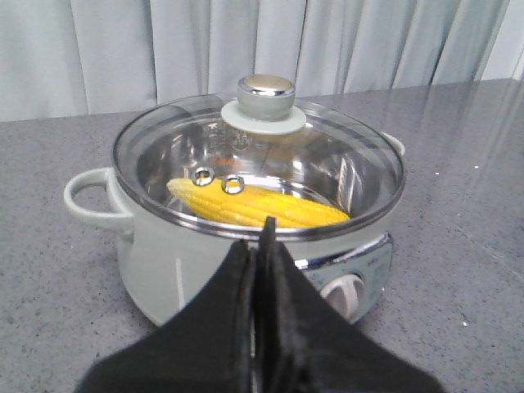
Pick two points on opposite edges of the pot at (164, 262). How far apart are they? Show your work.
True span ≈ 24.0 cm
Opposite edges: (65, 202), (400, 198)
Span in pixels = √((400 - 65)² + (202 - 198)²) = 335 px
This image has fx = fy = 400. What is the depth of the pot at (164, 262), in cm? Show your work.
Depth = focal length · true span / span in pixels = 400 · 24.0 / 335 = 28.7 cm
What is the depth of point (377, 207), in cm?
27.9
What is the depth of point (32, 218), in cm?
45.5
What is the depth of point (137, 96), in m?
0.720
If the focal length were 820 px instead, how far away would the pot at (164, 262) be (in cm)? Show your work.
Depth = focal length · true span / span in pixels = 820 · 24.0 / 335 = 58.7 cm
